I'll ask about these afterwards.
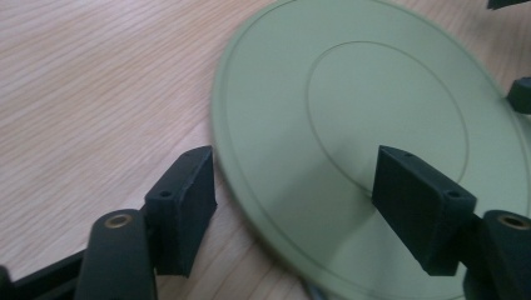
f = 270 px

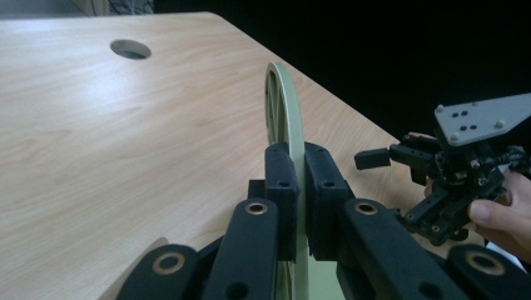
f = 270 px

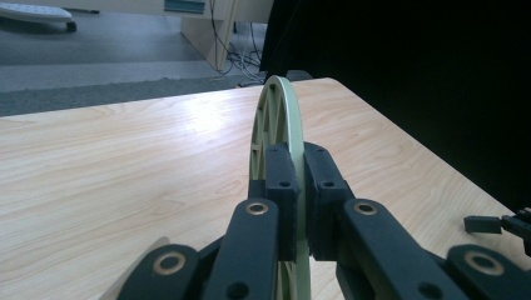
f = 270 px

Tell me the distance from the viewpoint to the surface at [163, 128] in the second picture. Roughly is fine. About 28 centimetres
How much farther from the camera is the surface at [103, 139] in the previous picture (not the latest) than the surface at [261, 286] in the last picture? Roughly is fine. 20 centimetres
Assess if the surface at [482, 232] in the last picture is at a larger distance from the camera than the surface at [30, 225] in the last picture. Yep
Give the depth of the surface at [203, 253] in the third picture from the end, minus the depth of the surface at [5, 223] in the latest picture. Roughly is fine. -13 centimetres
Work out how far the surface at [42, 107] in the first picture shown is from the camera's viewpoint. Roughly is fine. About 10 centimetres
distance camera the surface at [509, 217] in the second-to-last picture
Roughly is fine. About 21 centimetres
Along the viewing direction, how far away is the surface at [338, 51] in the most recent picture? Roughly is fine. About 128 centimetres
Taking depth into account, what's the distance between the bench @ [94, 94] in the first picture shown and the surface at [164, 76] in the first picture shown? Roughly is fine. About 3 centimetres
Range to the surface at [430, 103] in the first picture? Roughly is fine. About 13 centimetres
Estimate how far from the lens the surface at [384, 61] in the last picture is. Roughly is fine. About 105 centimetres
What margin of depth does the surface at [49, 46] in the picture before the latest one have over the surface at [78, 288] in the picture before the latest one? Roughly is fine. About 14 centimetres
